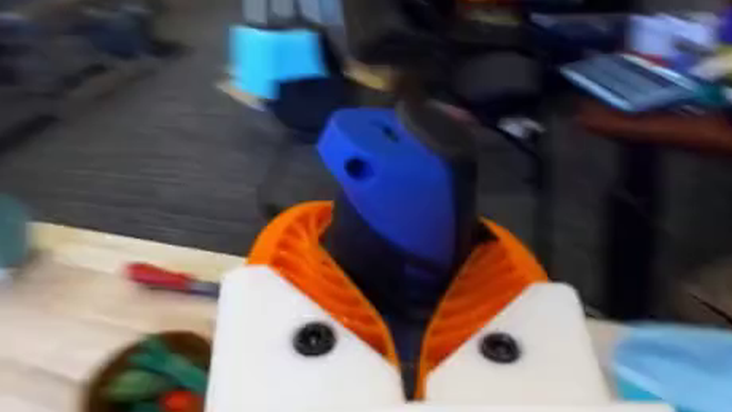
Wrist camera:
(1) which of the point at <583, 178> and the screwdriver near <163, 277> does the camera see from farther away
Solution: the point at <583, 178>
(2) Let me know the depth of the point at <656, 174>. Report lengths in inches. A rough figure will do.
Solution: approx. 58 inches
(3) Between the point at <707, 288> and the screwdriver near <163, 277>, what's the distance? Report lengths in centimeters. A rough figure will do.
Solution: approx. 170 centimeters
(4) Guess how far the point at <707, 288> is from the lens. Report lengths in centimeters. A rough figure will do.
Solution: approx. 182 centimeters
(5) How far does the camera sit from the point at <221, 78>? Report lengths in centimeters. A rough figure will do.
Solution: approx. 440 centimeters
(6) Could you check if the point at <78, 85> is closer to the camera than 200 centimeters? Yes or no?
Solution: no
